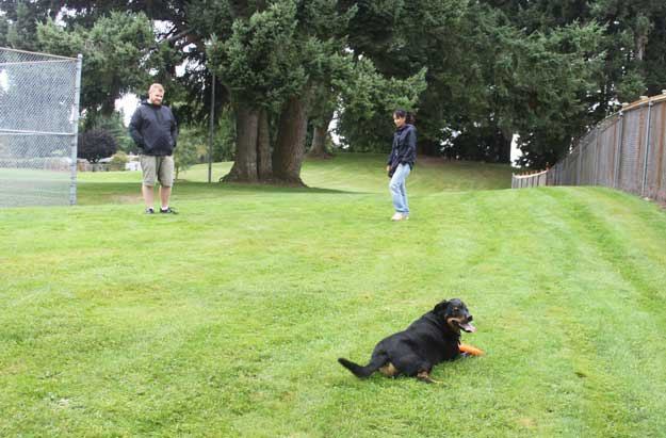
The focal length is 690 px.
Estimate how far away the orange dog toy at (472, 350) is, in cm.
477.1
